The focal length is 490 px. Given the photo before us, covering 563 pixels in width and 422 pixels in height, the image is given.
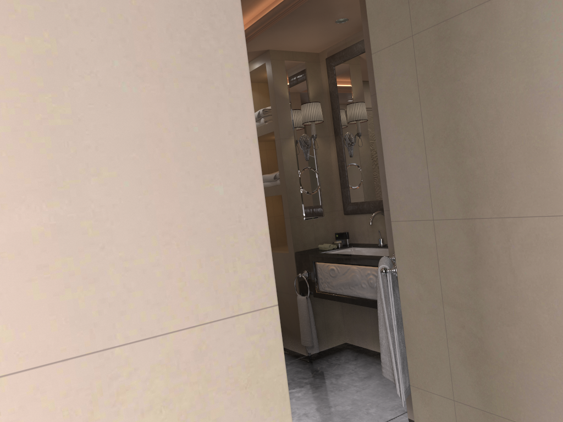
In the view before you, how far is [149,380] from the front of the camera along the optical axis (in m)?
0.55

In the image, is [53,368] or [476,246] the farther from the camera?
[476,246]

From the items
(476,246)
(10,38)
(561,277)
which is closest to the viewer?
(10,38)

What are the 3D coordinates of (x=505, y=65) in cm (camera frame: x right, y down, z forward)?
(64, -42, 139)

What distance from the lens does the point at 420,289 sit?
1.76 metres

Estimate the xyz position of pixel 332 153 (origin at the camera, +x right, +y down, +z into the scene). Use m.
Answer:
(0.44, -0.50, 4.17)

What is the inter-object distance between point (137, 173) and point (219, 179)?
100mm

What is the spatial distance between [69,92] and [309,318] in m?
3.40

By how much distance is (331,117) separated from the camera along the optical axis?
163 inches

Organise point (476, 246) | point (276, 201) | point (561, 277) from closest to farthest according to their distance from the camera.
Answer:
1. point (561, 277)
2. point (476, 246)
3. point (276, 201)

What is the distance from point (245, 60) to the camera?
63 cm

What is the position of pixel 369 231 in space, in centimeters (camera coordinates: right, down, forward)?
(70, 16, 389)

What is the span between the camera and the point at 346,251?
3.85m

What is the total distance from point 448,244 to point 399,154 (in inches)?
14.5

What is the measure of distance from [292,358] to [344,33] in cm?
259

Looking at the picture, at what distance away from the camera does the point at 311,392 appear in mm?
3233

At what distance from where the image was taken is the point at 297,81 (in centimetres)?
404

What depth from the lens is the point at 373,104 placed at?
8.72 feet

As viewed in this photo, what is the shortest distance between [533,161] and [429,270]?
21.0 inches

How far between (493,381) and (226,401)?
1248mm

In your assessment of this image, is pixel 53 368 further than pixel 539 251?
No

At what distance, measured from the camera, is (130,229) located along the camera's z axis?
0.54m

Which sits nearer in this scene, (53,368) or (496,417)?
(53,368)
